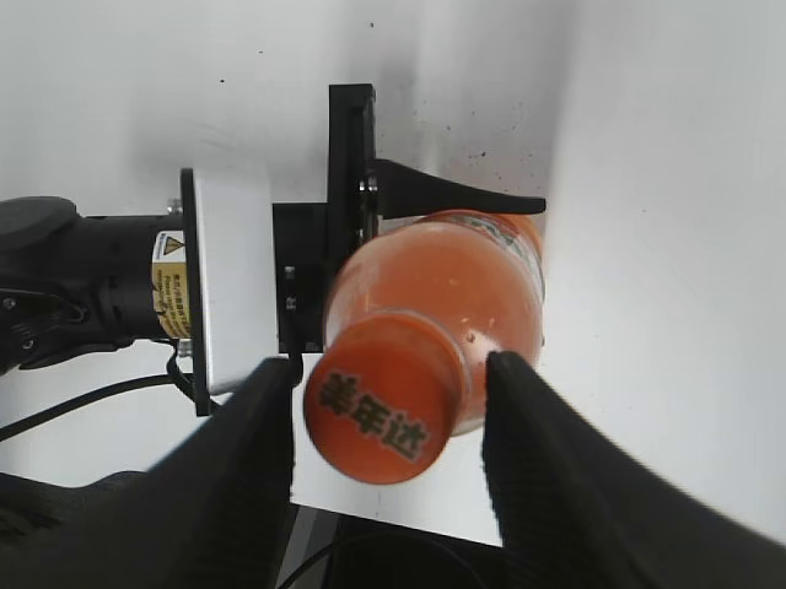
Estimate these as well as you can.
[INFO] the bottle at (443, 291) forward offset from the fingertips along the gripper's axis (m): 0.016
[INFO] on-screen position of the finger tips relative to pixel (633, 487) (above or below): above
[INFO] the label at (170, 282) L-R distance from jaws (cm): left: 8.1
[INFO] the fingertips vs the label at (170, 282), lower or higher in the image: lower
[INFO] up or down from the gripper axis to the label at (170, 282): down
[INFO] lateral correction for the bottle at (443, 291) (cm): right: 1.2
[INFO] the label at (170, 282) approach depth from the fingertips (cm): 10.7
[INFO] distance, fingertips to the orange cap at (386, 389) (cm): 1.8
